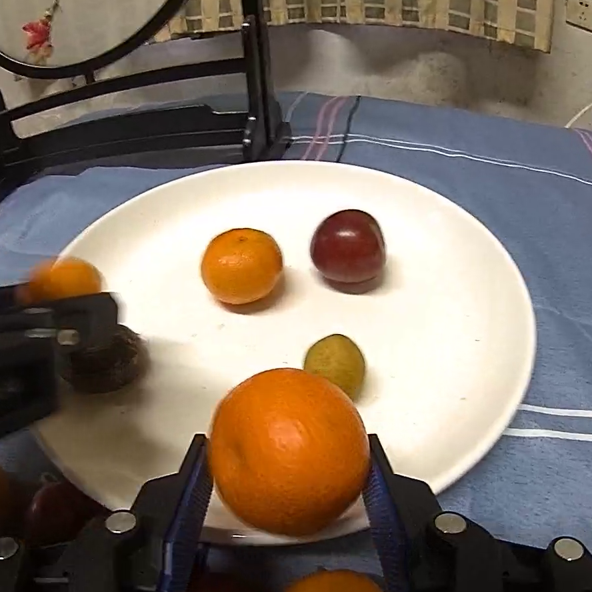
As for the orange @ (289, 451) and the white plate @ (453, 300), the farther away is the white plate.
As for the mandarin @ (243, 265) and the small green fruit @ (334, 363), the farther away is the mandarin.
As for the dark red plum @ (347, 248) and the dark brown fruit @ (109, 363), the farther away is the dark red plum.
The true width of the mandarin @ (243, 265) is 4.2 cm.
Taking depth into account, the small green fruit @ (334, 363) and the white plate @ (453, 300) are 8.9 cm apart.
